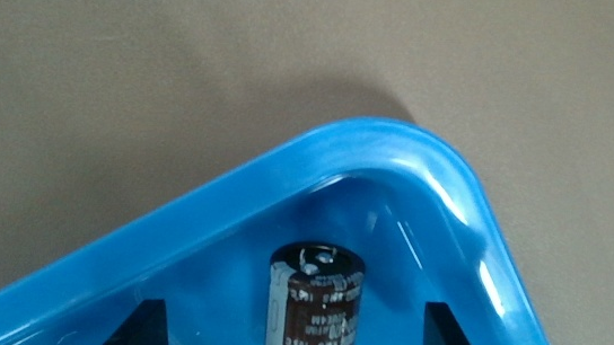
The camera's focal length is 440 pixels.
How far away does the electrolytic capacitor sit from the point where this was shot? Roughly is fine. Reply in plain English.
Somewhere near 13 cm.
